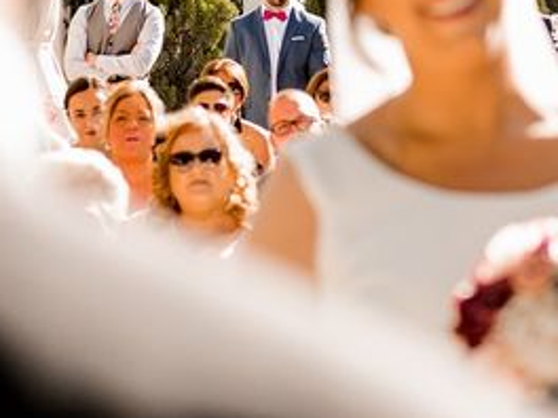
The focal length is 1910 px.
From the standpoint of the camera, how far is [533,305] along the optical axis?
304 centimetres

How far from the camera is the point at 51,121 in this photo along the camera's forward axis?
858 centimetres

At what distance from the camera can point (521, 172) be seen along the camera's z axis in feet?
12.1

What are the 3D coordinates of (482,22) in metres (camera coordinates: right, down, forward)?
(0.39, -0.36, 3.63)

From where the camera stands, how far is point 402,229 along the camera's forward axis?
12.0 feet

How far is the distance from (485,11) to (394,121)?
315 millimetres

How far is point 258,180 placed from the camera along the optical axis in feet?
27.4

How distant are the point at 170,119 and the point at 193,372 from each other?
6.30m

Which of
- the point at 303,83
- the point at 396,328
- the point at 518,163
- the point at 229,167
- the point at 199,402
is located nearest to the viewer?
the point at 199,402

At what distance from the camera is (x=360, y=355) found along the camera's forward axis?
78 cm

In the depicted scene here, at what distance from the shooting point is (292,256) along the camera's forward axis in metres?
3.68

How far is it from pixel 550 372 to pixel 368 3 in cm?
98

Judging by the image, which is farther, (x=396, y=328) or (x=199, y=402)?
(x=396, y=328)

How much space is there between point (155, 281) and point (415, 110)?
118 inches

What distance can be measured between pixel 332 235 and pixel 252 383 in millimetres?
2933

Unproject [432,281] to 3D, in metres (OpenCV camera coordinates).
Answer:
(0.29, 0.14, 3.65)

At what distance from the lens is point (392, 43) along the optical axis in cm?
421

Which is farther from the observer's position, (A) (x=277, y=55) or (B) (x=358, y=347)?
(A) (x=277, y=55)

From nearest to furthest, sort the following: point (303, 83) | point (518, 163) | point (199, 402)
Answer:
point (199, 402)
point (518, 163)
point (303, 83)

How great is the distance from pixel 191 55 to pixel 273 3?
12.2 metres

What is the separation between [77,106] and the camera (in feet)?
28.5

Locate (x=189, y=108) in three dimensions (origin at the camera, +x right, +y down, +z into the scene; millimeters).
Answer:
(-334, -374, 7145)

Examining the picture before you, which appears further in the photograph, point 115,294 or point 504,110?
point 504,110
